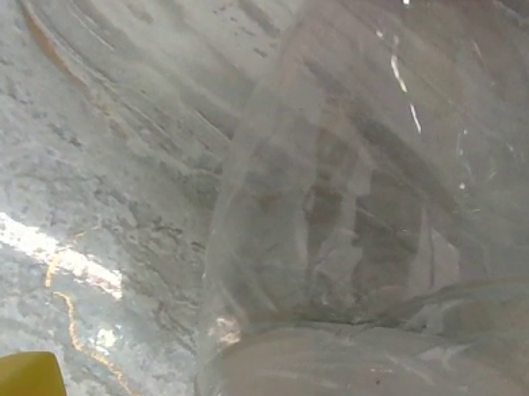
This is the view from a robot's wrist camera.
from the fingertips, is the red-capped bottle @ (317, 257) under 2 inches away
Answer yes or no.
yes
